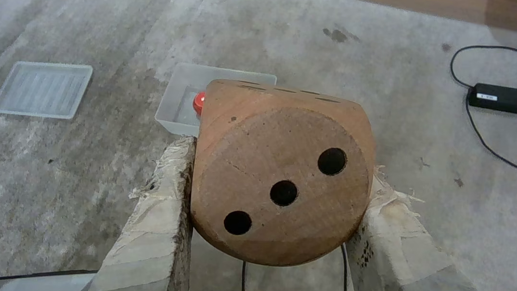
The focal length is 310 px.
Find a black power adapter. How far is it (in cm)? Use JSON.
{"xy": [504, 99], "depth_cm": 70.6}
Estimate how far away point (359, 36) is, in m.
0.86
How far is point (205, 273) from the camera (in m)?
0.66
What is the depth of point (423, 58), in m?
0.81
